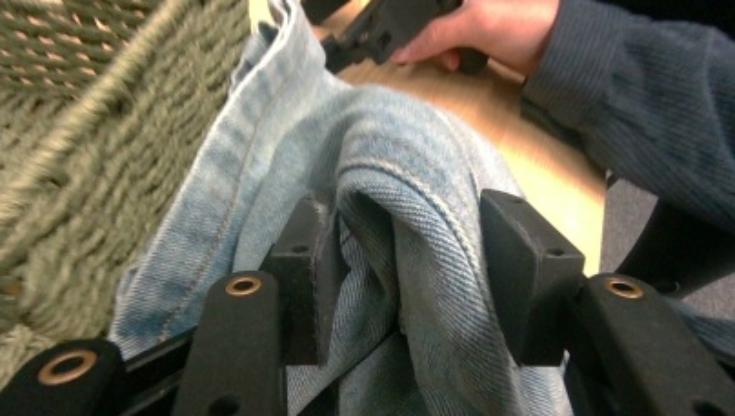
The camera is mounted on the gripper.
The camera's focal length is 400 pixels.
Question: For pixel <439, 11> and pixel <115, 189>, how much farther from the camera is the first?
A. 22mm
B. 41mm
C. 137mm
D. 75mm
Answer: C. 137mm

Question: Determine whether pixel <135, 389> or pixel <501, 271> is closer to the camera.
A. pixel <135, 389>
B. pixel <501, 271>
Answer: A. pixel <135, 389>

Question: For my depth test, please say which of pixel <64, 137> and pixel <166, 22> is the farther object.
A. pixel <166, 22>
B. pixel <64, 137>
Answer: A. pixel <166, 22>

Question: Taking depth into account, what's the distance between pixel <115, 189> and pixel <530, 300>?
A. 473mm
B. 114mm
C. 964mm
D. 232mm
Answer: B. 114mm

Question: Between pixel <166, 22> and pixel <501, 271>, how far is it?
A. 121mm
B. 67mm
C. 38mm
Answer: A. 121mm

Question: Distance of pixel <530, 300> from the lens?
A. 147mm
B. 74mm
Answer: B. 74mm

